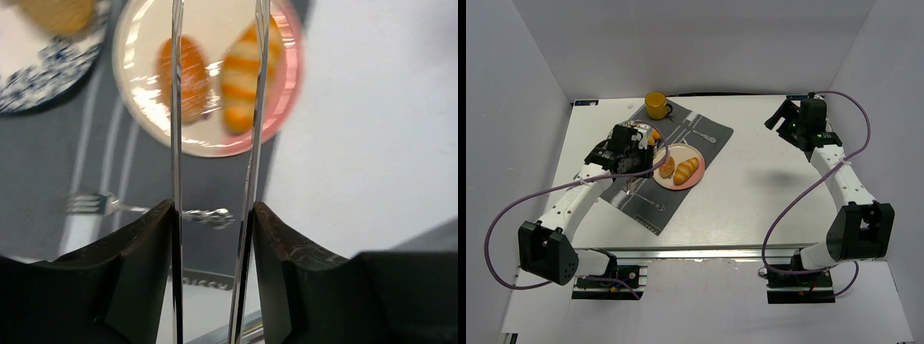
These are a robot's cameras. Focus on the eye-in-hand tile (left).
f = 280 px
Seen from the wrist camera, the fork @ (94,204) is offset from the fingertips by 0.14m to the left.
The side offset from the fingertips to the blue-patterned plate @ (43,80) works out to 0.18m to the left.
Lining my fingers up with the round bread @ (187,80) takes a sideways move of 0.04m to the left.
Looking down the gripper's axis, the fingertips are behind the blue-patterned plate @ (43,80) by 0.17m.
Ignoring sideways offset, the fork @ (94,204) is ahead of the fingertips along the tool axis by 0.09m.
